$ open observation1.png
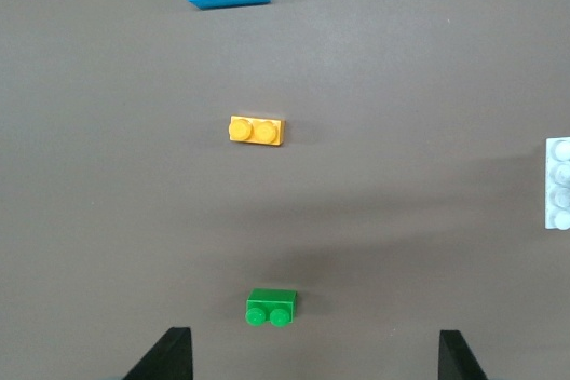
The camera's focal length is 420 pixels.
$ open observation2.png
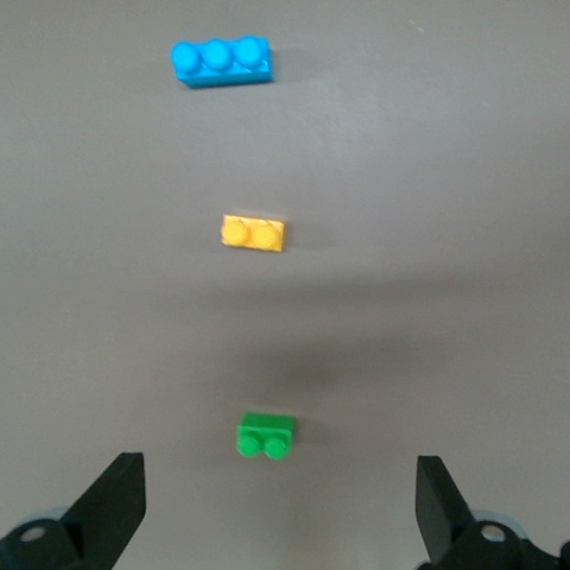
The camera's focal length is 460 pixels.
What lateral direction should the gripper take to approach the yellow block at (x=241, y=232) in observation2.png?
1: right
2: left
2
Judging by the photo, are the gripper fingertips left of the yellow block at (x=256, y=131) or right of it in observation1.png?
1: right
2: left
1
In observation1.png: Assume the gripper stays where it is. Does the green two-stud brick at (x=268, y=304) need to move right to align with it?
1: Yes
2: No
1
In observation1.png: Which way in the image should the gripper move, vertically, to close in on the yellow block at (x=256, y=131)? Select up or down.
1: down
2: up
2
